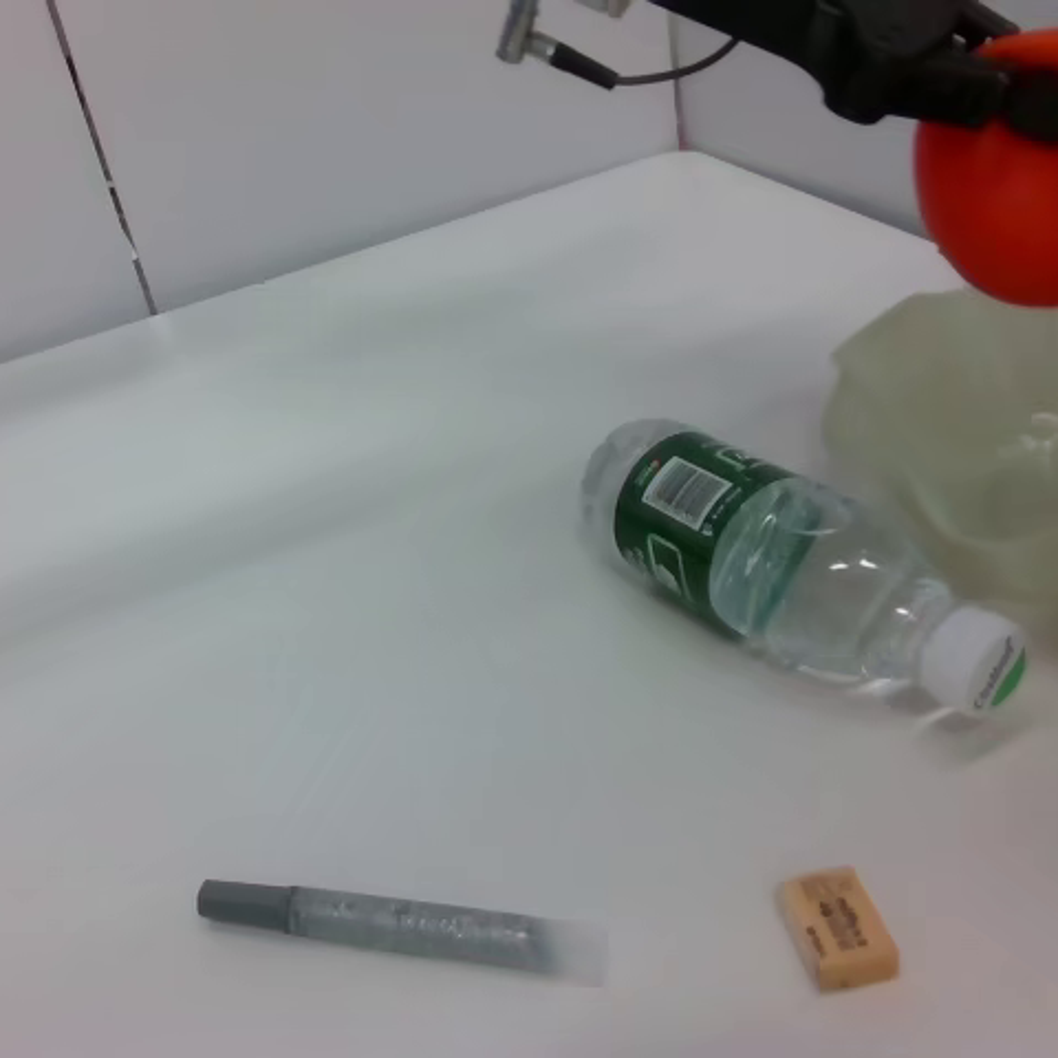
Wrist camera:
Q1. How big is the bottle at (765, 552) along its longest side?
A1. 17.8 centimetres

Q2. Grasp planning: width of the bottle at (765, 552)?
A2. 6.6 centimetres

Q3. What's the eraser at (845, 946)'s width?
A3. 2.4 centimetres

